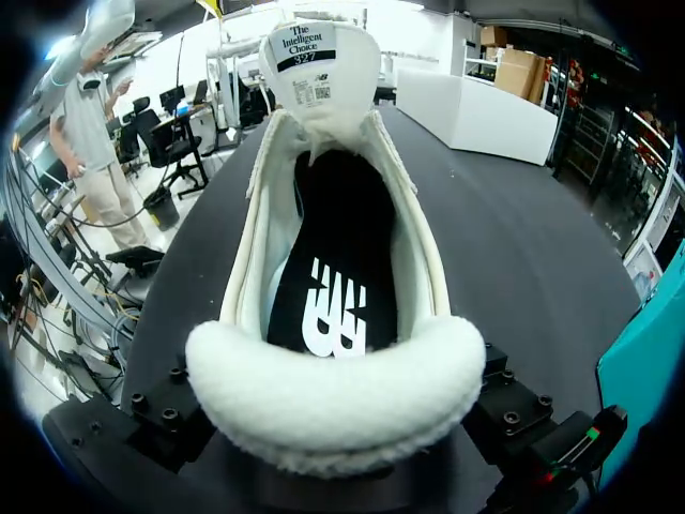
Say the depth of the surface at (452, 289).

0.156 metres.

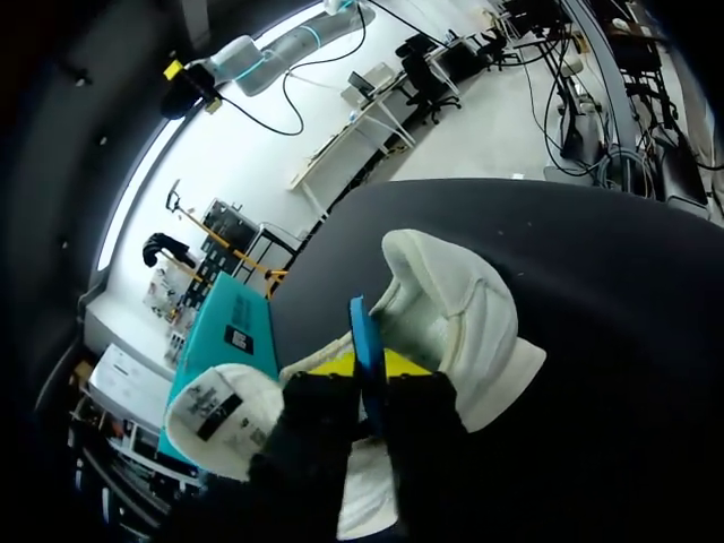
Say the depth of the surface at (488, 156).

1.514 metres.

